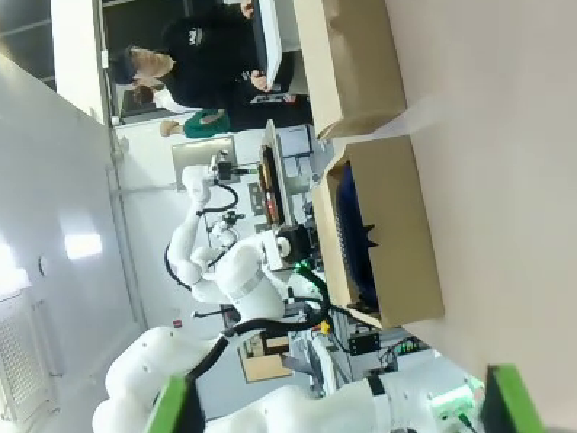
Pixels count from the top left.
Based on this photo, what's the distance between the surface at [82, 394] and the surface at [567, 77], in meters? Around 4.23m.
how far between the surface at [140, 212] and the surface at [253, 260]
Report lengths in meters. Around 5.45m.
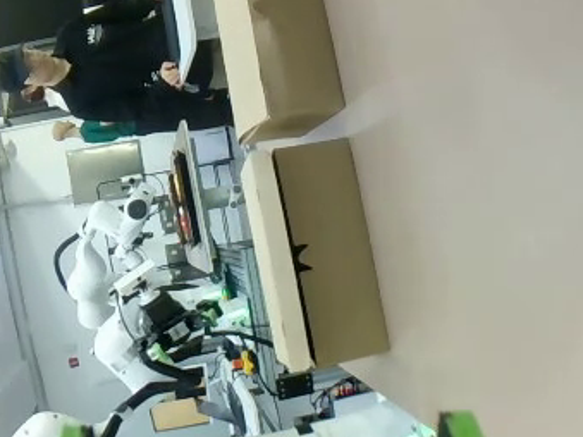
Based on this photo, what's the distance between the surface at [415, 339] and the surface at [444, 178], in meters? Around 0.19m.
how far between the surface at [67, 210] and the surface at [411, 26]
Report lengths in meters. Around 5.97m.
